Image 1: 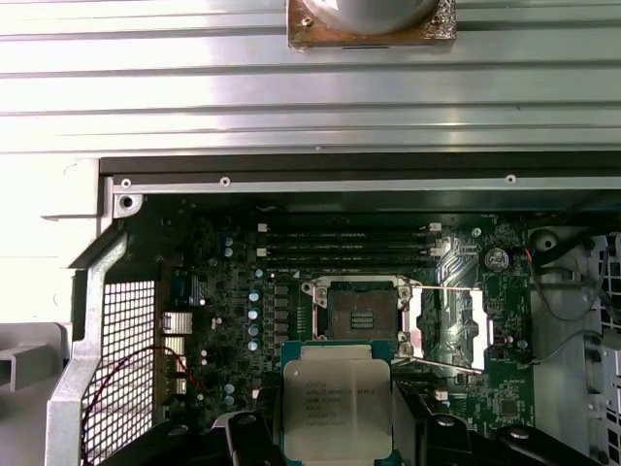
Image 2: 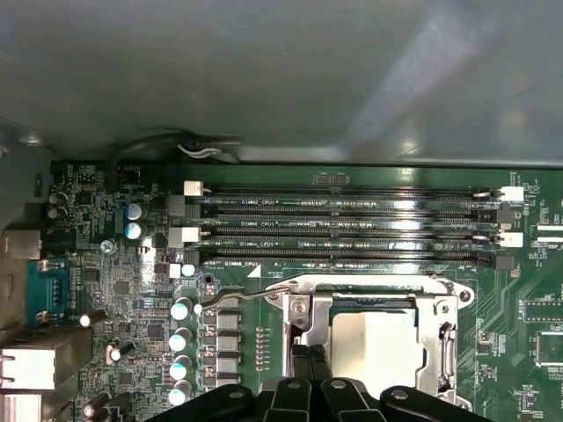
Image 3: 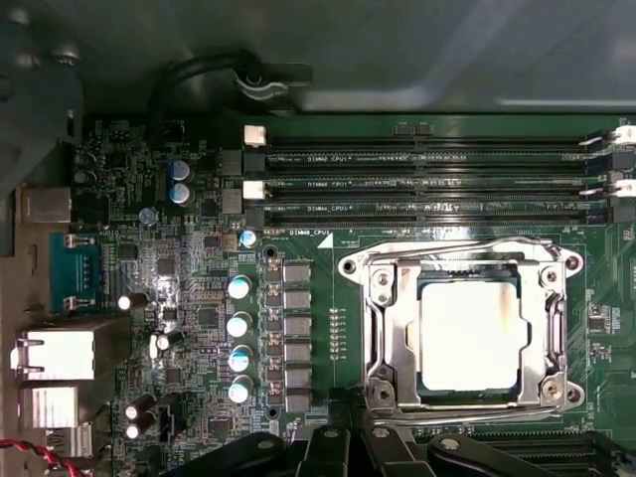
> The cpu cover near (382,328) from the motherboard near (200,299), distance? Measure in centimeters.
8 cm
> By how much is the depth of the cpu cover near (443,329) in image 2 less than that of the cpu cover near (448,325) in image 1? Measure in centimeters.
16 cm
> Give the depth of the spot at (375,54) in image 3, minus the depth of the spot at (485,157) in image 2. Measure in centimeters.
-3 cm
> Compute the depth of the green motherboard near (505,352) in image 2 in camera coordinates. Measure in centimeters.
17 cm
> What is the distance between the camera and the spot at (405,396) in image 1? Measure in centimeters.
13 cm
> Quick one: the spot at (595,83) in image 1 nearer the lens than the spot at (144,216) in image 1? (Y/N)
N
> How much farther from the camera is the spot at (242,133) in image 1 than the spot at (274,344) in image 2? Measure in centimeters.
19 cm
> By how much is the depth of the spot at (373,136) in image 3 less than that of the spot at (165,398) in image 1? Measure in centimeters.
15 cm
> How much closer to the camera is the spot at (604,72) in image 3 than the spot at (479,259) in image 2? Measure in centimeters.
3 cm
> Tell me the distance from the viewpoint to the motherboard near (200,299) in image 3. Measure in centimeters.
16 cm
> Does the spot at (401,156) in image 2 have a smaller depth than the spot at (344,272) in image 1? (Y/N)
Y
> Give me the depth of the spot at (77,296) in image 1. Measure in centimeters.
20 cm
